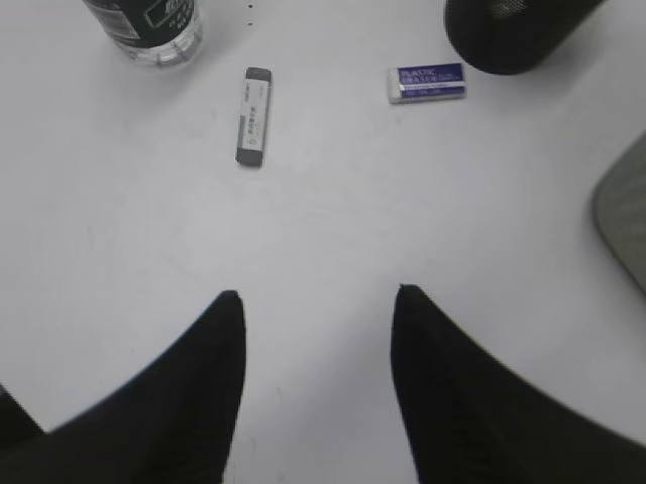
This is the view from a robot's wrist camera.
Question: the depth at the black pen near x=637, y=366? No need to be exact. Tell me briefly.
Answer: I don't see a black pen.

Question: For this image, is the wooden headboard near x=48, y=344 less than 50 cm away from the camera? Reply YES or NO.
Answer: I can't see the wooden headboard here.

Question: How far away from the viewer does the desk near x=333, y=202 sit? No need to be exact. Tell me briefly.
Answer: The z-distance from the camera to the desk near x=333, y=202 is 31 cm.

